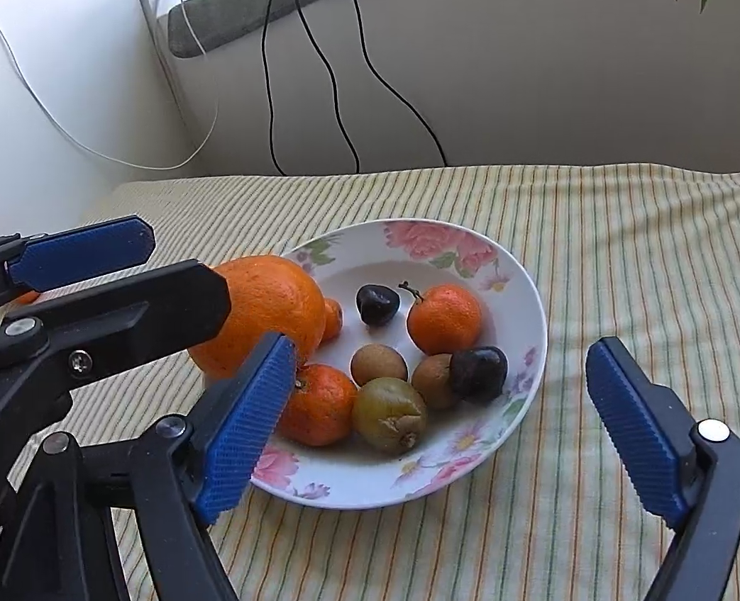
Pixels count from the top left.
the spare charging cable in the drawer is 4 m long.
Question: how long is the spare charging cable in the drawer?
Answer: 4 m

Question: How much distance lies between the plate at (509,264) and the tangerine at (444,318), point to point? In cm, please.
Answer: Straight line: 4.8cm.

Question: Tell me the distance from the viewpoint to the big orange at (267,310). In cm, please.
Answer: 18.1cm.

Question: i need the depth for the tangerine at (444,318)
In cm, please.
Answer: That's 20.0cm.

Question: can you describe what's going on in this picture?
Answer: a floral plate of mixed round fruit sits on a striped cloth, with orange, dark, brown and greenish pieces on it. black gripper parts with blue pads reach in from the sides. behind the table there's a plain wall with a few cables hanging down.

Question: Using depth, how far is the big orange at (267,310) from the spot at pixel (599,125)? In cm, please.
Answer: My estimate is 41.9cm.

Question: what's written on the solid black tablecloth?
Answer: the cloth isn't solid black, it's pale with thin coloured stripes, and i don't see any writing on it.

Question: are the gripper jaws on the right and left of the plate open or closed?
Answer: they're open

